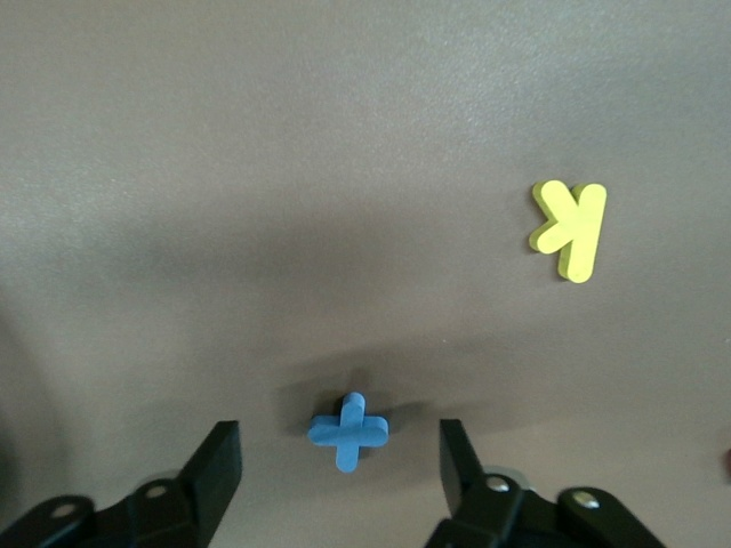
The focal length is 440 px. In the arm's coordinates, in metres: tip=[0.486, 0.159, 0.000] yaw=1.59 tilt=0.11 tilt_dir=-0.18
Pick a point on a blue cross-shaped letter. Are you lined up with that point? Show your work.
Blue cross-shaped letter: at (351, 430)
Going straight down, the gripper lands at: (338, 435)
Offset right in the picture: about 0.004 m
Offset up in the picture: about 0.002 m
Picture right, in the arm's axes = (cos(yaw), sin(yaw)) = (cos(1.59), sin(1.59)) = (-0.019, 1.000)
Picture up, in the arm's axes = (-sin(yaw), cos(yaw)) = (-1.000, -0.019)
Move = offset right * picture right + offset up * picture up = 0.004 * (-0.019, 1.000) + 0.002 * (-1.000, -0.019) = (-0.002, 0.004) m
Target = tip + move = (0.486, 0.159) + (-0.002, 0.004) = (0.484, 0.163) m
Length of the move = sqrt((-0.002)^2 + 0.004^2) = 0.004 m
Lined up (within 0.02 m)? 0.004 < 0.02, so yes
